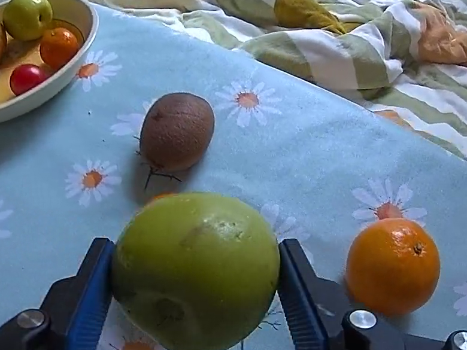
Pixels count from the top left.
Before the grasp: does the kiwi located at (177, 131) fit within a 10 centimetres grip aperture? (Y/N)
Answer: Y
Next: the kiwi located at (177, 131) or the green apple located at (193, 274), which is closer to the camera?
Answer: The green apple
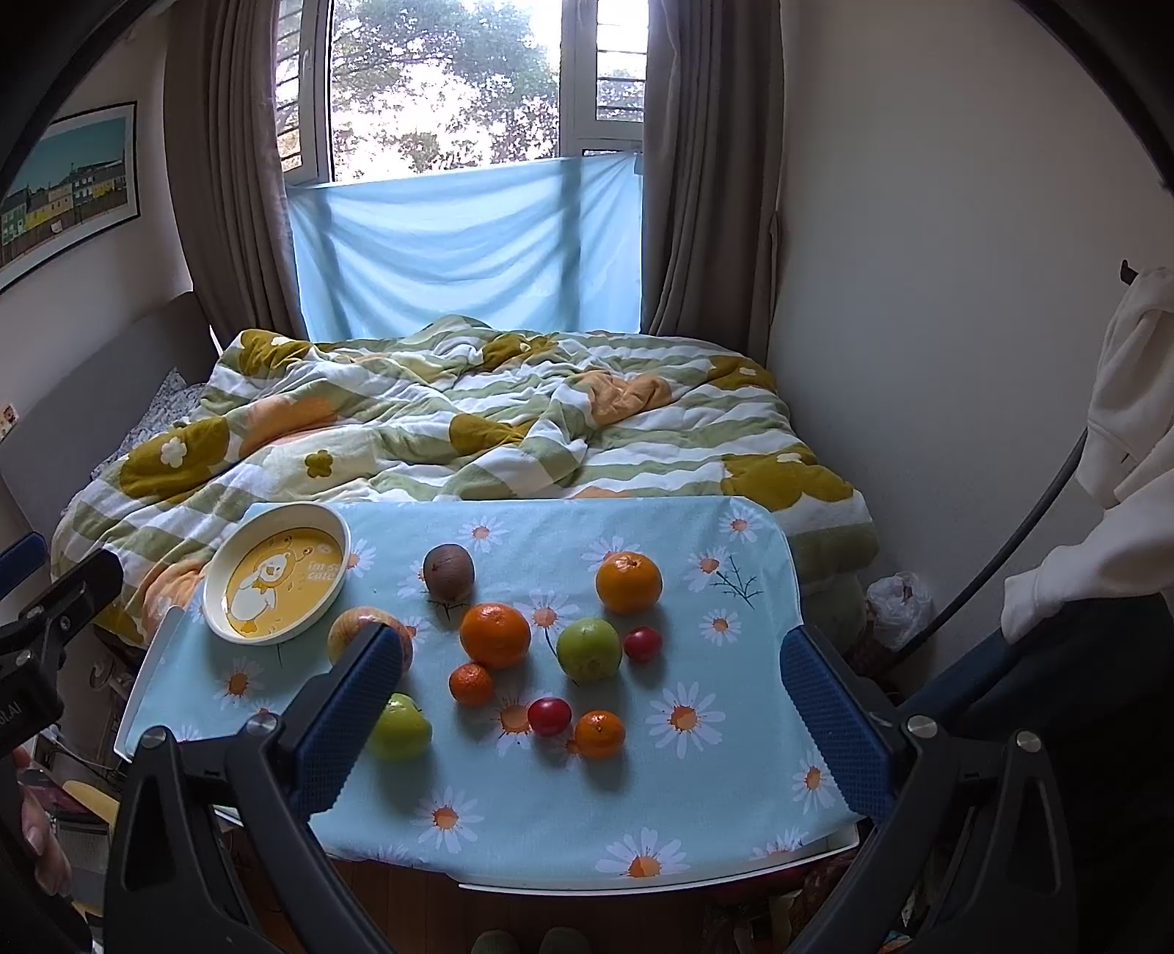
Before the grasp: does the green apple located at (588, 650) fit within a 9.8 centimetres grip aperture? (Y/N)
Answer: Y
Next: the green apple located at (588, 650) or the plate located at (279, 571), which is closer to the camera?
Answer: The green apple
